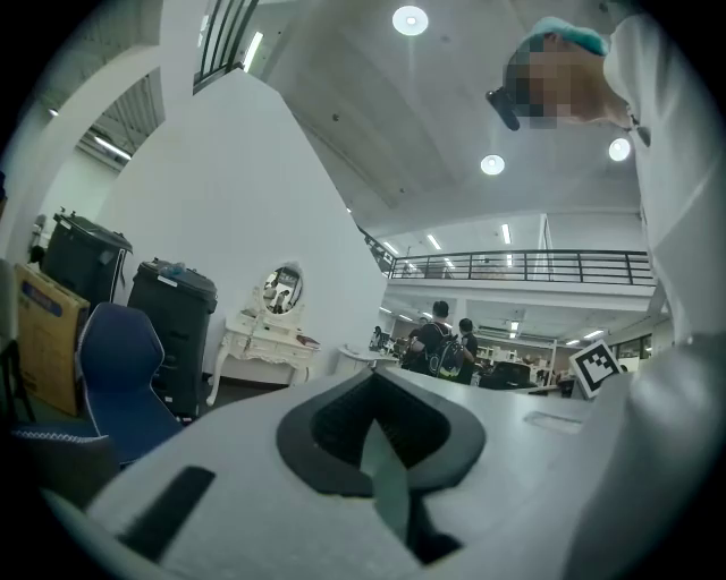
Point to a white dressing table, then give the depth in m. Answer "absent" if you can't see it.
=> x=268, y=343, 1.41 metres
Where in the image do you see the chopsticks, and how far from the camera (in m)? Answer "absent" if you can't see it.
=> absent
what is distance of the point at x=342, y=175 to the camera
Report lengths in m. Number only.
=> 5.15
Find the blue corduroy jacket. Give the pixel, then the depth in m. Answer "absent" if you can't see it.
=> absent
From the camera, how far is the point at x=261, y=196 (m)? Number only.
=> 1.58
